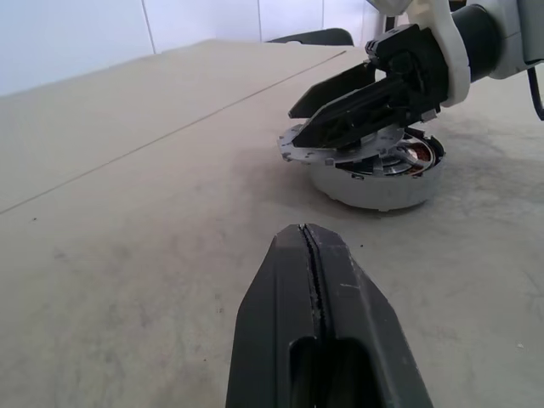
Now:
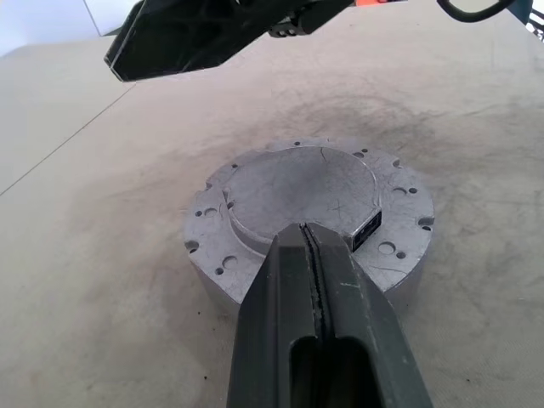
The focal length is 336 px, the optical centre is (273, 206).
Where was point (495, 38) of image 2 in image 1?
out of view
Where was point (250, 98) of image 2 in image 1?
hidden
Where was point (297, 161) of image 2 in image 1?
hidden
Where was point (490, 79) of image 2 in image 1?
out of view
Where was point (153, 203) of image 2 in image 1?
hidden
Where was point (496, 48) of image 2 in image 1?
out of view
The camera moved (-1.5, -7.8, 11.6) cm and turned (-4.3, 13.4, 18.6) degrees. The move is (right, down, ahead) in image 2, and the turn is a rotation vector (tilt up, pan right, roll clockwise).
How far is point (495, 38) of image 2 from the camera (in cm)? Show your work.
In image 1: out of view, so can't triangulate
Depth by eye ≈ 29.5 cm
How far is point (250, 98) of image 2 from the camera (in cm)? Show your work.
In image 1: hidden, so can't triangulate
Depth by eye ≈ 28.1 cm
